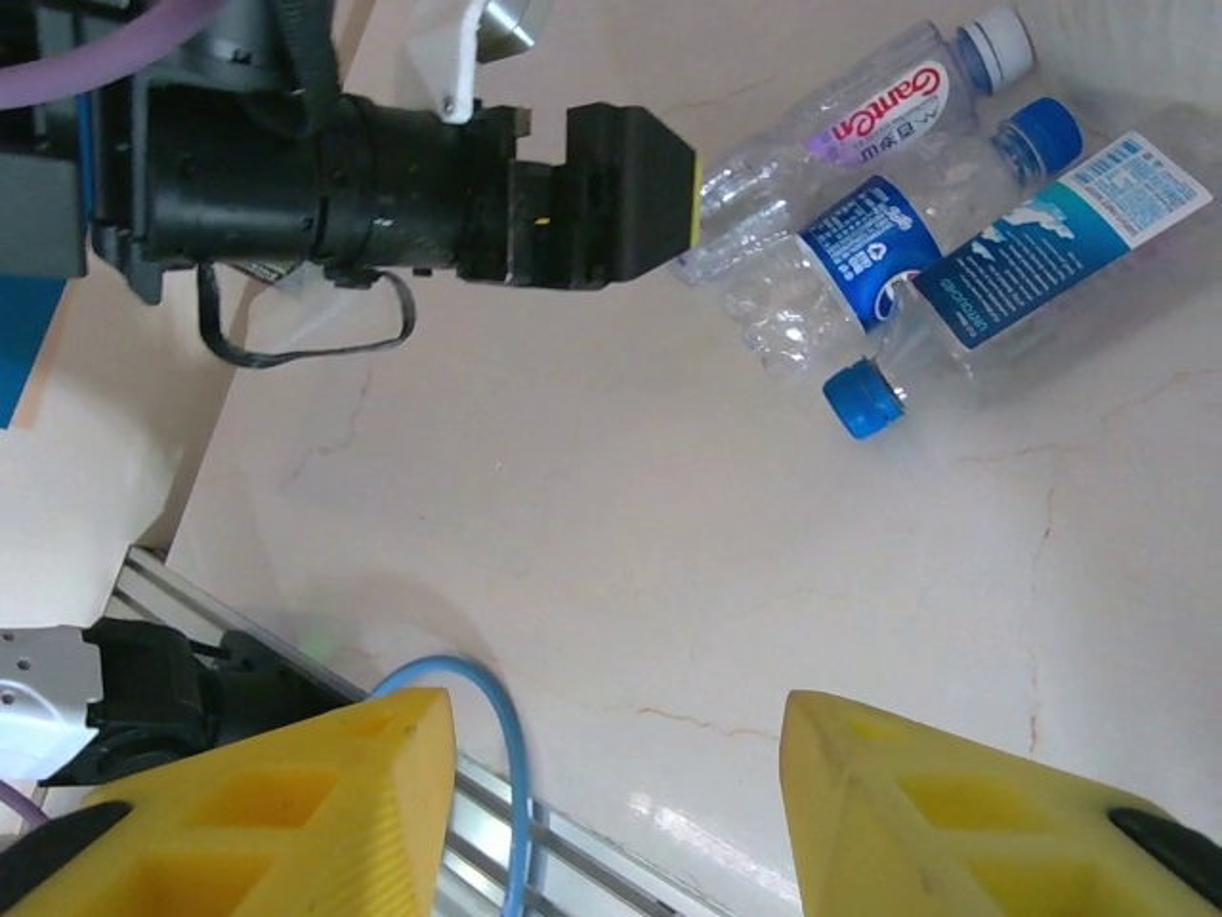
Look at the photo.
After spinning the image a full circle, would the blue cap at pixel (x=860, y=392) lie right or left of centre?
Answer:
right
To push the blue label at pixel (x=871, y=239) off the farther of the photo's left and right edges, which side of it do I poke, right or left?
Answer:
right
